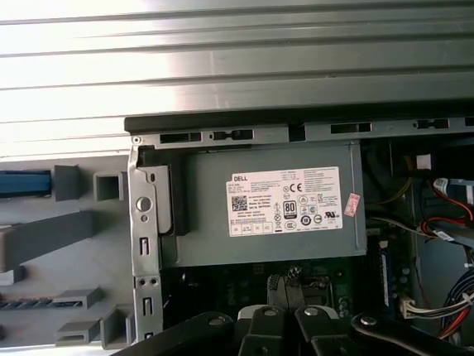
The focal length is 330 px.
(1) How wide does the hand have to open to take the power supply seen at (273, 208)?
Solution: I'd say 3 inches.
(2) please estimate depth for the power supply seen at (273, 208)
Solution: Estimated at 9 inches.
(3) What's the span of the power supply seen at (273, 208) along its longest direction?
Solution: Around 5 inches, longest side.
